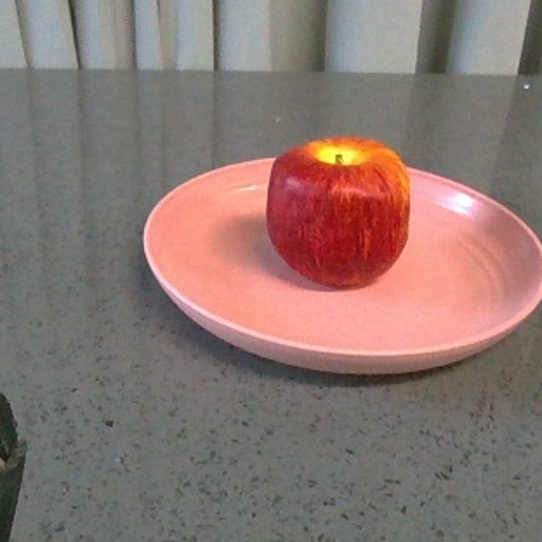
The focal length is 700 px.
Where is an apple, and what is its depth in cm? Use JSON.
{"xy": [337, 212], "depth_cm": 30.8}
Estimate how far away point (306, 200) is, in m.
0.313
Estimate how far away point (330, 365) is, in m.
0.273
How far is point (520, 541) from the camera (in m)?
0.221
